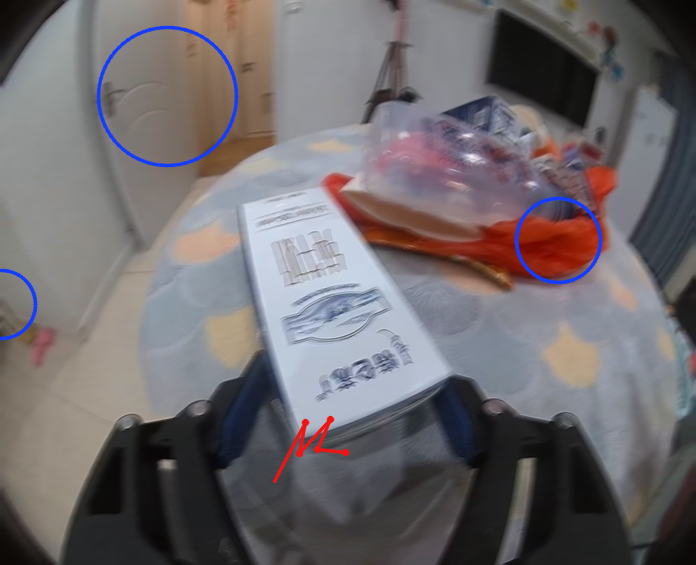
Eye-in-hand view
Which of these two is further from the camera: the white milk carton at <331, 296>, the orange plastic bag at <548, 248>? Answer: orange plastic bag
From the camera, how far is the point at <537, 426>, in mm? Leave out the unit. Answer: 65
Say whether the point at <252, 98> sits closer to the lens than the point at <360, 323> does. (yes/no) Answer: no
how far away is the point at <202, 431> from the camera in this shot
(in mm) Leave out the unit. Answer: 65
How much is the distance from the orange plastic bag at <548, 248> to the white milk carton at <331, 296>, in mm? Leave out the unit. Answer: 175
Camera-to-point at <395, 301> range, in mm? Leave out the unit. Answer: 111
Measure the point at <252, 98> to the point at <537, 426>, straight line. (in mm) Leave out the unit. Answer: 3674
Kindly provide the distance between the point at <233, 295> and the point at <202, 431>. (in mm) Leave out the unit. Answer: 118
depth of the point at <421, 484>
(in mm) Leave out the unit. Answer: 93
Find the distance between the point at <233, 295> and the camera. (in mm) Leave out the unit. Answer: 170
